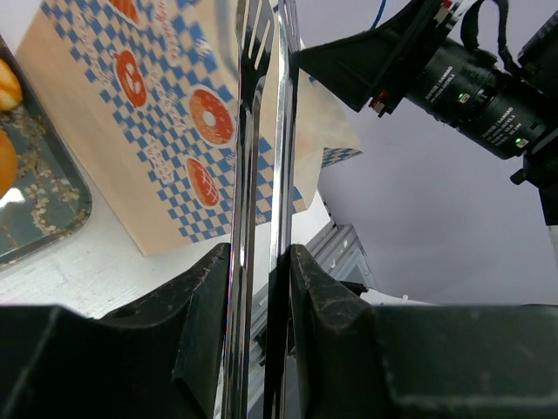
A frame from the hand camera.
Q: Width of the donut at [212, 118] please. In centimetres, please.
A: around 5 centimetres
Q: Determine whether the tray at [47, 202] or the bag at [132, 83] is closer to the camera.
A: the bag
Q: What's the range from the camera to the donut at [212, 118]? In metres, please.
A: around 0.27 metres
